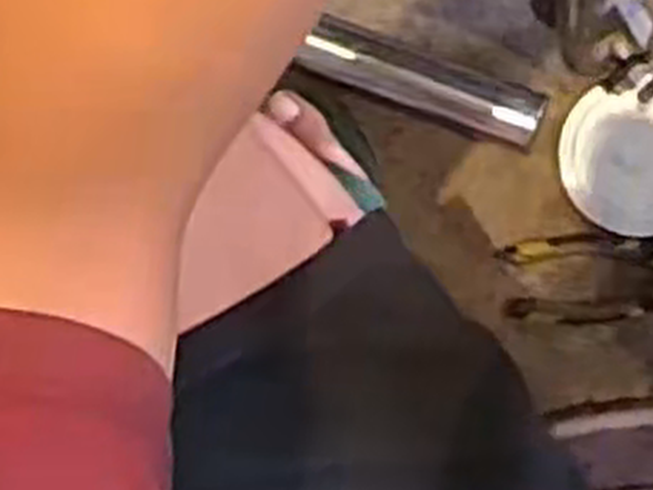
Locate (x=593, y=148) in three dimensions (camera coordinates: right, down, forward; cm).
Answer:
(16.9, -6.1, 76.3)

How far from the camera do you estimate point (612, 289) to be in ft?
2.535

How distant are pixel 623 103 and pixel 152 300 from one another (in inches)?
21.25

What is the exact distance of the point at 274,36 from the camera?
0.813ft

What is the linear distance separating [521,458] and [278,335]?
0.151 meters

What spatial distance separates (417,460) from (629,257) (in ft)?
1.098

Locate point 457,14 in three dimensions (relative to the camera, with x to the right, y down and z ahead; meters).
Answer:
(0.084, -0.149, 0.779)

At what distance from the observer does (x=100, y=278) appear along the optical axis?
263 mm

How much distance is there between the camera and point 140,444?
0.883ft

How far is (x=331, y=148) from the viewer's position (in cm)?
77.0

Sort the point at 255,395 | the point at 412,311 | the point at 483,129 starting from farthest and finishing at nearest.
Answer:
the point at 483,129 → the point at 412,311 → the point at 255,395

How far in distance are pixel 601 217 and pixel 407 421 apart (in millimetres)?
333

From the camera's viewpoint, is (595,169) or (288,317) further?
(595,169)

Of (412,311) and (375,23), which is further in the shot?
(375,23)

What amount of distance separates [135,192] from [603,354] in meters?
0.565

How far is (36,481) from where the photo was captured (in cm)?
25.4

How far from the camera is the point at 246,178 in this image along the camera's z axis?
0.432 meters

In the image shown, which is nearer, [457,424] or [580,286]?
[457,424]

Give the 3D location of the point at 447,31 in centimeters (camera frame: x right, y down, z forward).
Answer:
(7.8, -13.8, 78.3)

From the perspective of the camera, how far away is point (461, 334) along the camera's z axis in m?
0.493

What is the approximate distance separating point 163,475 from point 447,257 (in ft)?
1.731

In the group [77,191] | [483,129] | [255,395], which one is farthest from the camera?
[483,129]

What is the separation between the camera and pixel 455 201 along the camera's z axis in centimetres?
79.1
